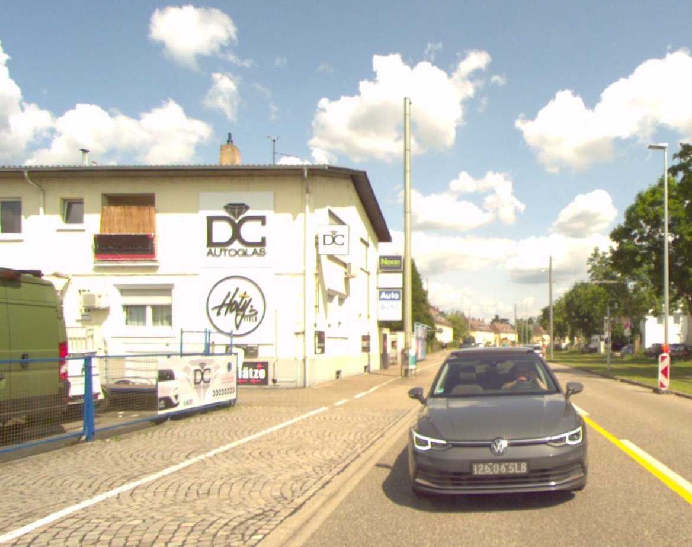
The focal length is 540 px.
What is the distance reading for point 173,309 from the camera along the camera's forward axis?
20039 millimetres

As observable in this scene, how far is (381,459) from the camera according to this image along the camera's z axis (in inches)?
309

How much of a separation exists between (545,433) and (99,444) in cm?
761

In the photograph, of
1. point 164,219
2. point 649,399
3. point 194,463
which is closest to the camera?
point 194,463

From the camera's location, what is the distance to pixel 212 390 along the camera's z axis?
40.8ft

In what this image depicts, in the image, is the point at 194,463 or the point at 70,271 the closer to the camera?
the point at 194,463

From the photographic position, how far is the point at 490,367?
638 cm

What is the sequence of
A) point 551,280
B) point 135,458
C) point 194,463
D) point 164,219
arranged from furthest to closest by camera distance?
point 551,280 → point 164,219 → point 135,458 → point 194,463

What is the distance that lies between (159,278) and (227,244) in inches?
100

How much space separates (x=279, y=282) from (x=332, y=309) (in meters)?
3.05

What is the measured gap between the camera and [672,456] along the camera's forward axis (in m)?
6.37

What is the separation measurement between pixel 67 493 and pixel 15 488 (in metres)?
0.75

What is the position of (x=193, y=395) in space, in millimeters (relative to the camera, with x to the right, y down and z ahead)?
(-2862, 2495, 11716)

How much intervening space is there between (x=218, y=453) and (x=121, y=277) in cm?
1338

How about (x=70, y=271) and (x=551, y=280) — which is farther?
(x=551, y=280)

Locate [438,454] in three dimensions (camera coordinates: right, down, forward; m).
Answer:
(0.82, 1.59, 4.56)

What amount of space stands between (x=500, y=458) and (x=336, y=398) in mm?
12054

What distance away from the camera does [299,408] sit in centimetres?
1399

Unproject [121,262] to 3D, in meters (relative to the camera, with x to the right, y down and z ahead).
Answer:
(-6.94, -0.17, 20.50)

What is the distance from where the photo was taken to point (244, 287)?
19420mm

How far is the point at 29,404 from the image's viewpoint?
9.28 m

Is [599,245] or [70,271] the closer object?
[70,271]

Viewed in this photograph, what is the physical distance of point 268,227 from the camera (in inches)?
766
